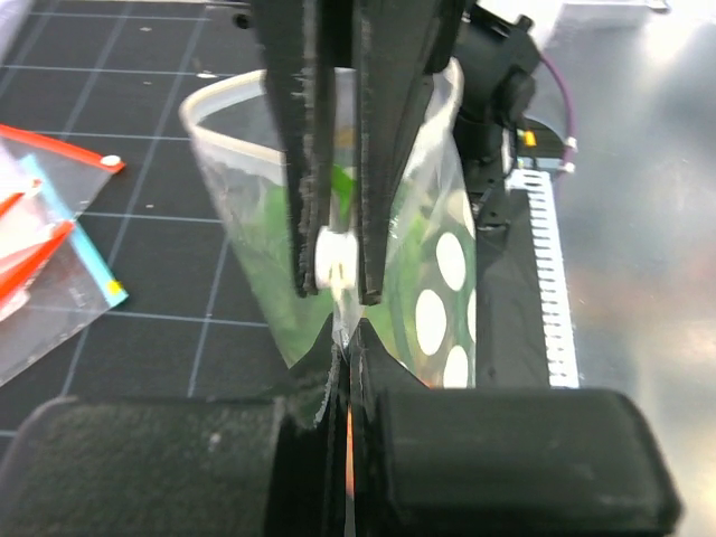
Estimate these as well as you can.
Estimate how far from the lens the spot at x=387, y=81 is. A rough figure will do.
0.09 m
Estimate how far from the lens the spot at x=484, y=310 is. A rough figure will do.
0.39 m
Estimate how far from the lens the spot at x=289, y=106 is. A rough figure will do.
0.10 m
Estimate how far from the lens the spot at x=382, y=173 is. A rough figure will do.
0.10 m
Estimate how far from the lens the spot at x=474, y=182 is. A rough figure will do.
0.43 m
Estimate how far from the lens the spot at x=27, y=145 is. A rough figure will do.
0.48 m
